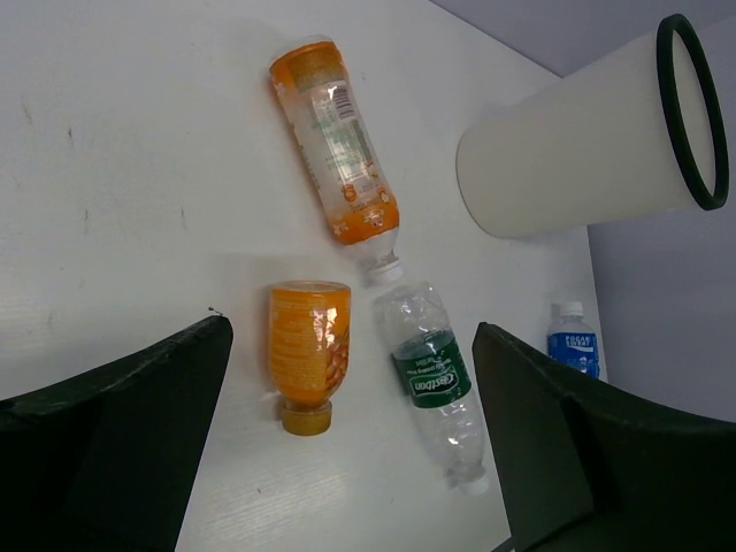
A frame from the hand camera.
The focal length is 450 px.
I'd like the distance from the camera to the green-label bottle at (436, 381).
roughly 42.6cm
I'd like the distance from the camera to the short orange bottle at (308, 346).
roughly 32.8cm
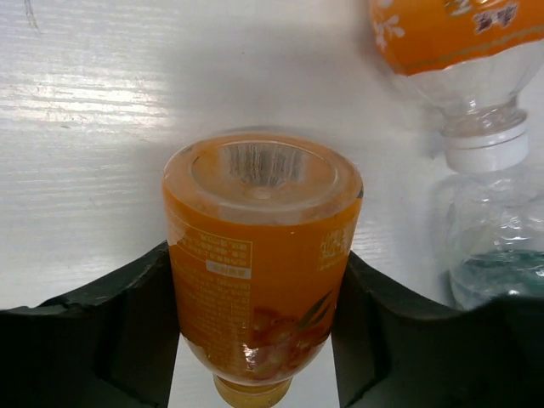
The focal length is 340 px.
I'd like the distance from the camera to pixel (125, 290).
roughly 8.2cm
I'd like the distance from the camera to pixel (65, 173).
roughly 13.9cm
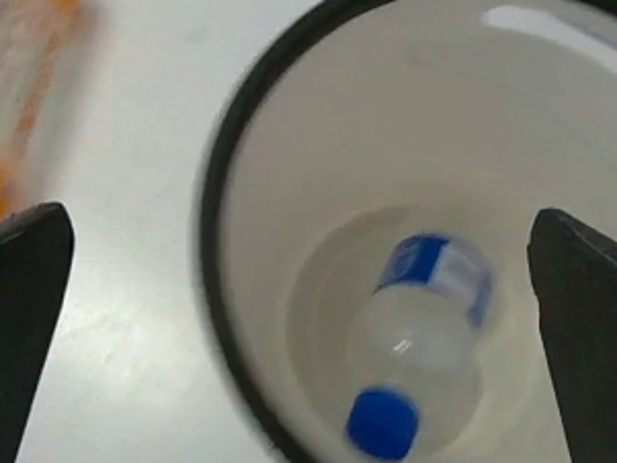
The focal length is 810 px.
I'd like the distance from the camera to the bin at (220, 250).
roughly 24.8cm
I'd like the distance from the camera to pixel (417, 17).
roughly 28.0cm
